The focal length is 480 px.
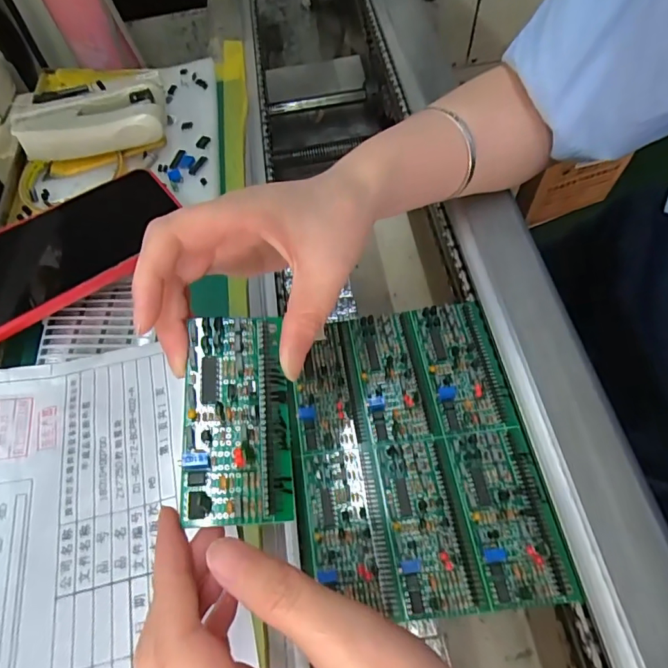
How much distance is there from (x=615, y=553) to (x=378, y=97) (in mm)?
473

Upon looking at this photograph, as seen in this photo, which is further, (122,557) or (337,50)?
(337,50)

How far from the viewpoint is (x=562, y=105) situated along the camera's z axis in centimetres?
29.0

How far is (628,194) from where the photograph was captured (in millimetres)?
442

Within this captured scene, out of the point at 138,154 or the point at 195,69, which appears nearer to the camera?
the point at 138,154

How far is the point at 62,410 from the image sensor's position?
277mm

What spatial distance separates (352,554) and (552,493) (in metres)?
0.11

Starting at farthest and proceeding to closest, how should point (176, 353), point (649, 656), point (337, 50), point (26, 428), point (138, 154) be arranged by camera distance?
point (337, 50) > point (138, 154) > point (26, 428) > point (649, 656) > point (176, 353)

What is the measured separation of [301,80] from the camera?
61.8 centimetres

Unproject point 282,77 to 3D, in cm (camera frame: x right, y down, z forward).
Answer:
(-6.9, -33.8, 61.1)

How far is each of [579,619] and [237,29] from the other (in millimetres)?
570

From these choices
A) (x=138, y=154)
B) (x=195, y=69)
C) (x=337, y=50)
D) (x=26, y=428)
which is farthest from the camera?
(x=337, y=50)

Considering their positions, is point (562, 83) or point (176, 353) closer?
point (176, 353)

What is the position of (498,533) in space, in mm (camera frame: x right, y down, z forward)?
(81, 100, 258)

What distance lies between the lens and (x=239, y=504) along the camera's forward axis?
0.589 feet

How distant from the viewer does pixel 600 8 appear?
247 mm

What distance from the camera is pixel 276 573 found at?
15.8 cm

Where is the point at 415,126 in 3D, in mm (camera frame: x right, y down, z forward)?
(47, -124, 284)

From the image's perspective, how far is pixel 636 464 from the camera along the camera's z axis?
0.26 meters

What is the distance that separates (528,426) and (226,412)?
174mm

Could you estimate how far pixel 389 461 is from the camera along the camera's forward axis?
0.28 metres

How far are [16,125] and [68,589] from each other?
1.079ft

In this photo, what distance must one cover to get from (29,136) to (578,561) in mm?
445
